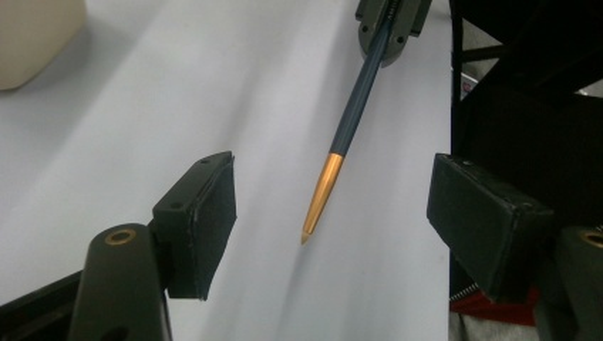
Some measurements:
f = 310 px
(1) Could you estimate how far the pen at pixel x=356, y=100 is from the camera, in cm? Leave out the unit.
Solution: 13.7
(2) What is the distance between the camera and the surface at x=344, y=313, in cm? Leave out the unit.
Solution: 19.0
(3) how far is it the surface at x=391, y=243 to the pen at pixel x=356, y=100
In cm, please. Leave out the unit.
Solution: 12.3
